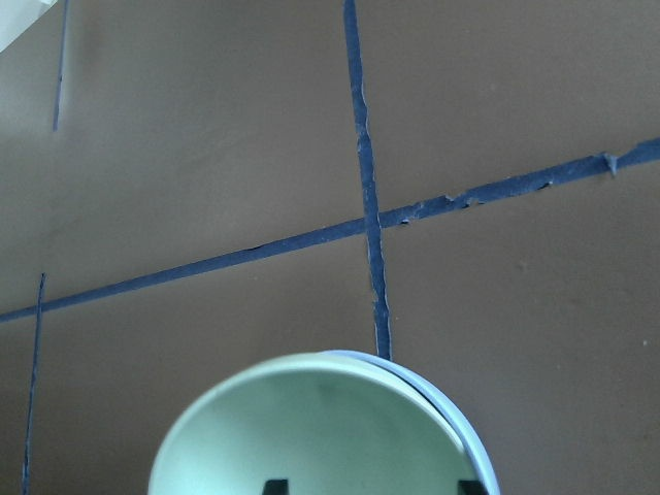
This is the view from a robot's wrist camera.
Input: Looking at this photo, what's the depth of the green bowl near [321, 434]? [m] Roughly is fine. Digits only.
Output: 0.25
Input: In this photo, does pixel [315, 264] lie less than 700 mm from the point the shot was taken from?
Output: yep
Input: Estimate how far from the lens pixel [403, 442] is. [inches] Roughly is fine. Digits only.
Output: 9
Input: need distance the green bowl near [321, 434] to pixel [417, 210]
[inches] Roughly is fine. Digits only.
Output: 5
